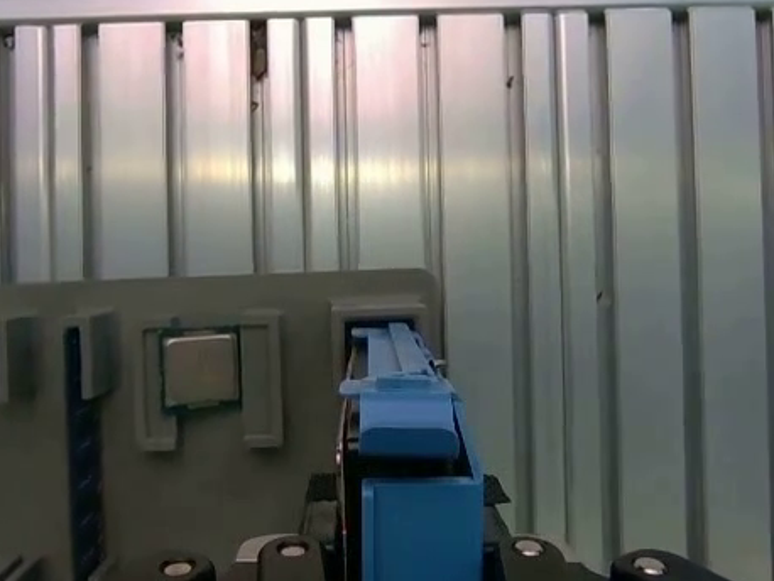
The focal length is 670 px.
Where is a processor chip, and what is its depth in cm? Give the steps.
Pixel: (201, 369)
Edges: (201, 331), (201, 407)
Apparent size = 407 - 331 = 76 px
Physical size ≈ 3.3 cm
Distance from the camera = focal length · physical size / apparent size = 670 · 3.3 / 76 = 29.1 cm
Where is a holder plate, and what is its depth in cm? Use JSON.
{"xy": [36, 505], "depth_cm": 30.2}
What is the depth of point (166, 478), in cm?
30.2
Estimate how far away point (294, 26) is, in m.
0.315
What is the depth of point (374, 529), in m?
0.117
